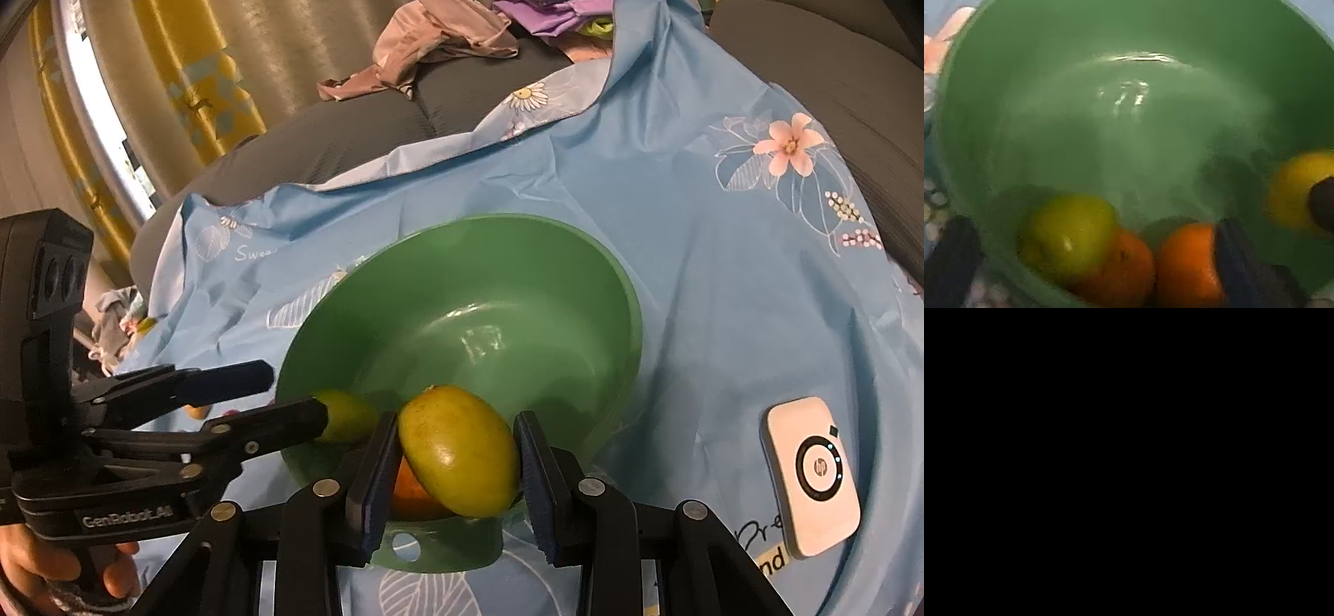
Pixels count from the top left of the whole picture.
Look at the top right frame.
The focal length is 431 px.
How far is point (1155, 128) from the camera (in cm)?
26.0
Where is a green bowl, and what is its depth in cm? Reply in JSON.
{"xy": [1157, 48], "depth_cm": 27.8}
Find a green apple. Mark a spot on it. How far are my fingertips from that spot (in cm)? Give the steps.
Where the fingertips would meet: at (1100, 228), depth ≈ 13.1 cm
Green apple: at (1071, 234), depth ≈ 16.5 cm
Ahead = object depth - fingertip depth = 16.5 - 13.1 = 3.4 cm
Right of the fingertips ≈ -1.2 cm
Down from the fingertips ≈ 1.2 cm
Distance = sqrt(ahead^2 + right^2 + down^2) = sqrt(3.4^2 + (-1.2)^2 + 1.2^2) = 3.8 cm
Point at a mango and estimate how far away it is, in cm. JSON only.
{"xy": [1299, 189], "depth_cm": 14.7}
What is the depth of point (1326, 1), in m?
0.411
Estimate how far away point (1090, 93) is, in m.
0.263
